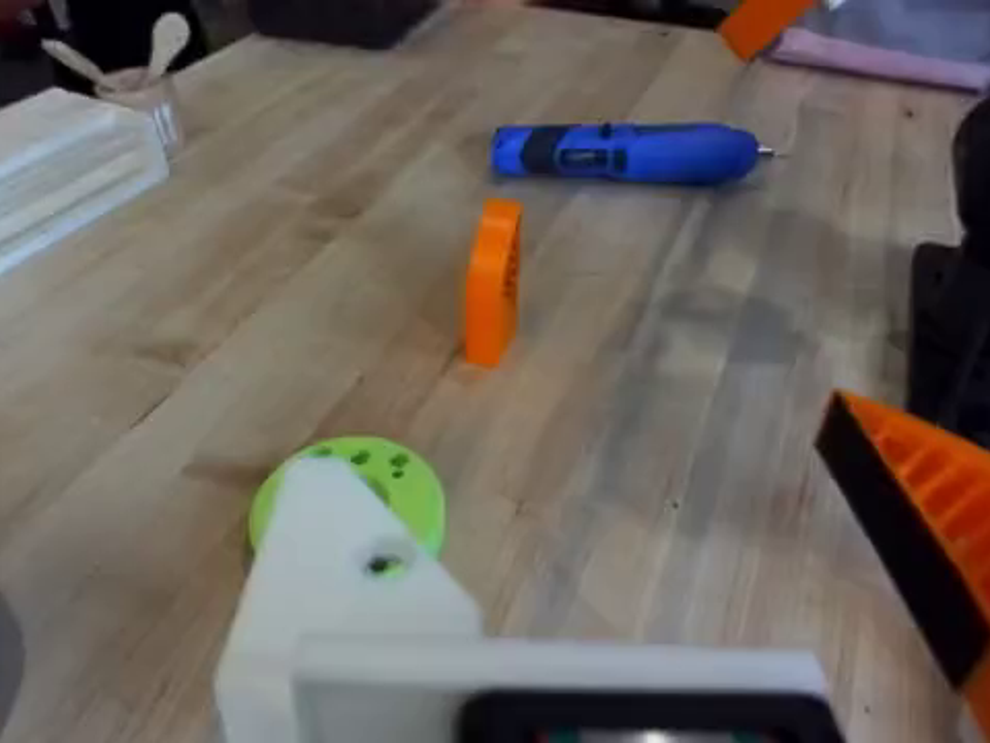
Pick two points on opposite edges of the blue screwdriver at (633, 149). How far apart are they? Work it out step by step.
Actual size ≈ 4.3 cm
Opposite edges: (633, 124), (633, 180)
Size in pixels = 180 − 124 = 56 px
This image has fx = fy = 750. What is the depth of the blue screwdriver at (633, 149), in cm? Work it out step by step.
Distance from the camera = focal length × actual size / size in pixels = 750 × 4.3 / 56 = 57.6 cm
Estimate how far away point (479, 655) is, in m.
0.084
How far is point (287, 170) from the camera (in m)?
0.637
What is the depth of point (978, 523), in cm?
12.7
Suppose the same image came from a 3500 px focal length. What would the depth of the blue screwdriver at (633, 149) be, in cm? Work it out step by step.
Distance from the camera = focal length × actual size / size in pixels = 3500 × 4.3 / 56 = 268.8 cm
